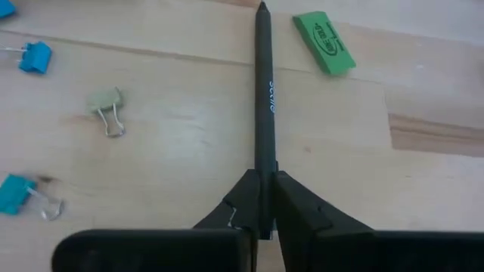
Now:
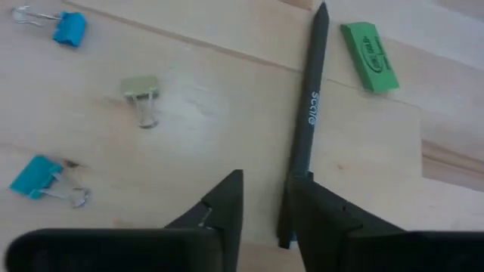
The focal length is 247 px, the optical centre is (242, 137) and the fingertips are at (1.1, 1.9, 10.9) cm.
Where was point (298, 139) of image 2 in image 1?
[260, 128]
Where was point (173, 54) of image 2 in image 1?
[133, 67]
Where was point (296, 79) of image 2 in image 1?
[251, 73]
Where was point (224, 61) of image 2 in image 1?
[182, 66]
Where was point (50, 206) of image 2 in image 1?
[27, 220]
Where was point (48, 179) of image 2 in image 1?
[22, 195]
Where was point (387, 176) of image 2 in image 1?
[357, 153]
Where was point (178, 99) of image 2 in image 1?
[143, 107]
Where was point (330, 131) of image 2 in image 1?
[292, 116]
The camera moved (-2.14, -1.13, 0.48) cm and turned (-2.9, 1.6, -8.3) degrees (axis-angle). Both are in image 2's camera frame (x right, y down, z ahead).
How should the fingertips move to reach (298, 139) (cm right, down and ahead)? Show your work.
In image 1: (260, 128)
Lens distortion: small
Without the rotation = (260, 128) rotated by (2.9, -1.6, 8.3) degrees = (255, 118)
Disparity in x = 255 − 298 = -43 px
Pixels from centre = 255 − 242 = 13 px
Depth = (focal length × move right − pixels from centre × move ahead) ÷ disparity = (247 × (-2.14) − 13 × 0.48) ÷ (-43) = (-528.58 − 6.24) ÷ (-43) = -534.82 ÷ (-43) = 12.4 cm
Right of the camera = (x − centre x) × depth ÷ focal length = (298 − 242) × 12.4 ÷ 247 = 2.8 cm
Down from the camera = (y − centre y) × depth ÷ focal length = (139 − 137) × 12.4 ÷ 247 = 0.1 cm
From the fingertips = (right, down, depth) − fingertips = (2.8, 0.1, 12.4) − (1.1, 1.9, 10.9) = (1.7, -1.8, 1.5) cm
Is that point where the fingertips would close? no
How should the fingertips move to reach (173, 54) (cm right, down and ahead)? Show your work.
In image 1: (133, 67)
Lens distortion: small
Without the rotation = (133, 67) rotated by (2.9, -1.6, 8.3) degrees = (135, 36)
Disparity in x = 135 − 173 = -38 px
Pixels from centre = 135 − 242 = -107 px
Depth = (focal length × move right − pixels from centre × move ahead) ÷ disparity = (247 × (-2.14) − (-107) × 0.48) ÷ (-38) = (-528.58 − (-51.36)) ÷ (-38) = -477.22 ÷ (-38) = 12.6 cm
Right of the camera = (x − centre x) × depth ÷ focal length = (173 − 242) × 12.6 ÷ 247 = -3.5 cm
Down from the camera = (y − centre y) × depth ÷ focal length = (54 − 137) × 12.6 ÷ 247 = -4.2 cm
From the fingertips = (right, down, depth) − fingertips = (-3.5, -4.2, 12.6) − (1.1, 1.9, 10.9) = (-4.6, -6.1, 1.7) cm
Is that point where the fingertips would close? no
